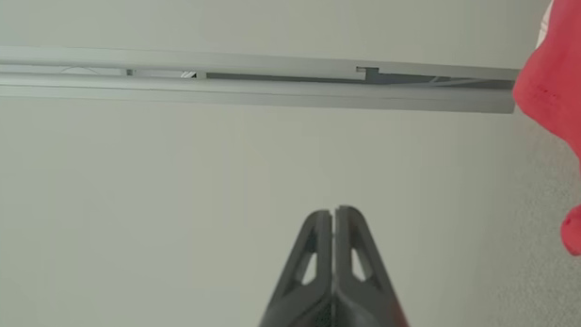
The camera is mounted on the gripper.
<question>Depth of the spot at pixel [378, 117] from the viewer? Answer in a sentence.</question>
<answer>The spot at pixel [378, 117] sits 748 millimetres from the camera.</answer>
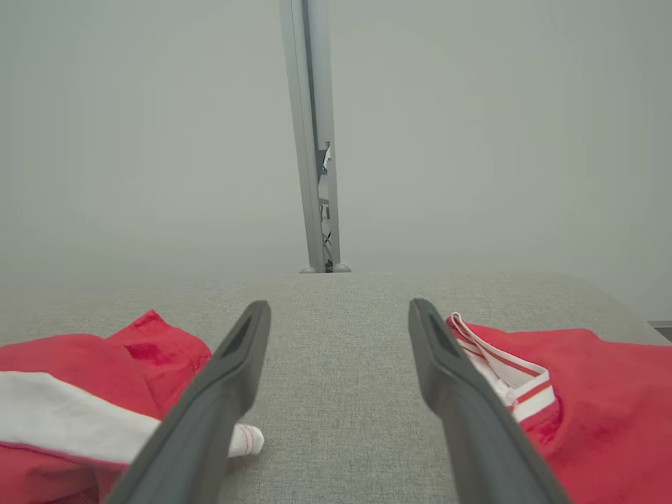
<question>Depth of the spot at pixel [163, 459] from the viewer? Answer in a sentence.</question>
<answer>The spot at pixel [163, 459] sits 54 millimetres from the camera.</answer>
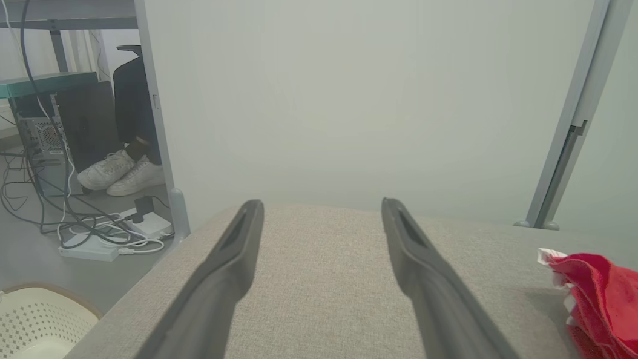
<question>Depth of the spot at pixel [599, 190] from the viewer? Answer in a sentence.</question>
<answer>The spot at pixel [599, 190] sits 695 millimetres from the camera.</answer>
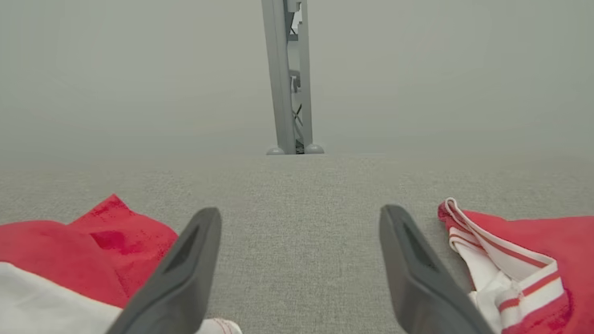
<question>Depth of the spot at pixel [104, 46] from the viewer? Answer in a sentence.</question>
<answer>The spot at pixel [104, 46] sits 718 millimetres from the camera.</answer>
